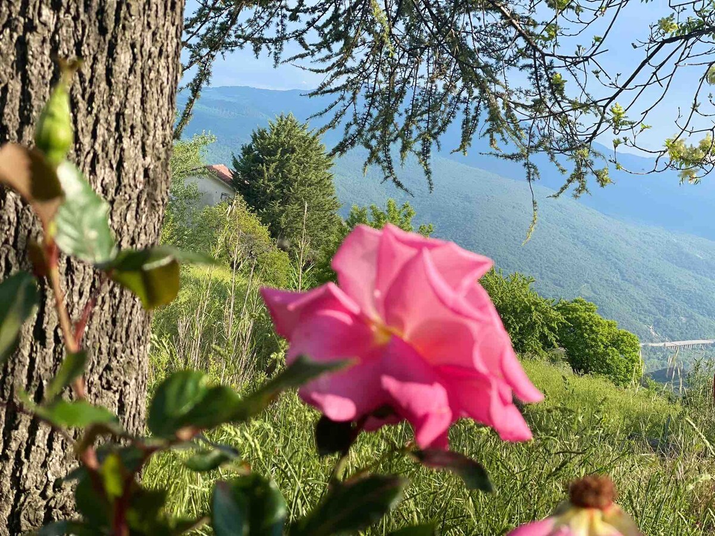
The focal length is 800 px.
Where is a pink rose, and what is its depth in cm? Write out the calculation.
Pixel: (405, 338)
Opposite edges: (264, 289), (538, 400)
Apparent size = √((538 - 264)² + (400 - 289)²) = 296 px
Actual size ≈ 11.3 cm
Depth = focal length · actual size / apparent size = 800 · 11.3 / 296 = 30.5 cm
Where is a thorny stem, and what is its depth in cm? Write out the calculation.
Pixel: (62, 311)
Opposite edges: (47, 240), (82, 397)
Apparent size = √((82 - 47)² + (397 - 240)²) = 161 px
Actual size ≈ 5.8 cm
Depth = focal length · actual size / apparent size = 800 · 5.8 / 161 = 28.8 cm
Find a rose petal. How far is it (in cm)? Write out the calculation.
Pixel: (429, 314)
Opposite edges: (401, 270), (465, 365)
Apparent size = √((465 - 401)² + (365 - 270)²) = 115 px
Actual size ≈ 4.4 cm
Depth = focal length · actual size / apparent size = 800 · 4.4 / 115 = 30.6 cm
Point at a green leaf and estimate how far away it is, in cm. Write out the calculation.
Pixel: (285, 383)
Opposite edges: (235, 414), (350, 360)
Apparent size = √((350 - 235)² + (414 - 360)²) = 127 px
Actual size ≈ 4.1 cm
Depth = focal length · actual size / apparent size = 800 · 4.1 / 127 = 25.8 cm
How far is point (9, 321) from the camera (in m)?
0.273
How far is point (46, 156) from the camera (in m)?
0.271
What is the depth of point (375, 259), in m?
0.319
